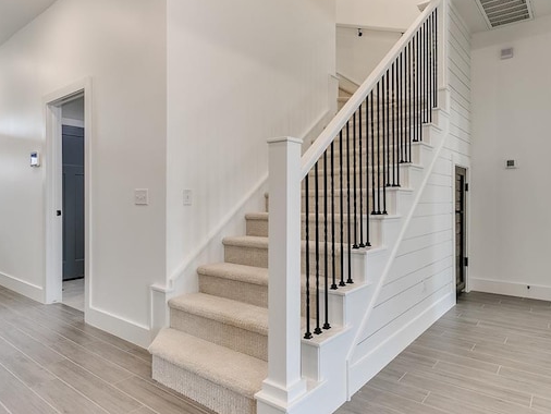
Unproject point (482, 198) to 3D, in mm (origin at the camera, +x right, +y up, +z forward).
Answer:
(2561, 105, 4640)

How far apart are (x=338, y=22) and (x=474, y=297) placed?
437 cm

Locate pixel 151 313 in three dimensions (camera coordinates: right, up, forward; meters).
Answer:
(-0.92, -0.78, 2.81)

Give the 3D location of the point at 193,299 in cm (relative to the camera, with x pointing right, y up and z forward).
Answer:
(-58, -65, 268)

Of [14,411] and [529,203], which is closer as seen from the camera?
[14,411]

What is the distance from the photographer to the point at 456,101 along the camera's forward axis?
413cm

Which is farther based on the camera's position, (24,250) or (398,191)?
(24,250)

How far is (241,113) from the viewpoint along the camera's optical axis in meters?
3.33

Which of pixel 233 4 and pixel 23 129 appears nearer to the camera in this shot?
pixel 233 4

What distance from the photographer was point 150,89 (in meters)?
2.80

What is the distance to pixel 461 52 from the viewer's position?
430cm

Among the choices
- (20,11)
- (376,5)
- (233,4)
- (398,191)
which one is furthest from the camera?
(376,5)

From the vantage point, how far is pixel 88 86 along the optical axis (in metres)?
3.37

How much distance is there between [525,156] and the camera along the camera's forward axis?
14.3ft

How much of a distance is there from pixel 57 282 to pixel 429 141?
4104 mm

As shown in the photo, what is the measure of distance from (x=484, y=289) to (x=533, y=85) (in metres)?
2.46

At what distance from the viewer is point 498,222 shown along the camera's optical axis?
14.8ft

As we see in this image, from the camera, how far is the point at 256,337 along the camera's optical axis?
2.23 metres

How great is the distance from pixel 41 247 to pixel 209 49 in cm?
287

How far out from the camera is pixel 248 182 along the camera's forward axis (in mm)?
3444

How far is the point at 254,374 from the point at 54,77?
3.59m

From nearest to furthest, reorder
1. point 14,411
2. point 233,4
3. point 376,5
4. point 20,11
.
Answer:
1. point 14,411
2. point 233,4
3. point 20,11
4. point 376,5

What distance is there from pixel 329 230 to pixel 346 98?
3.00m
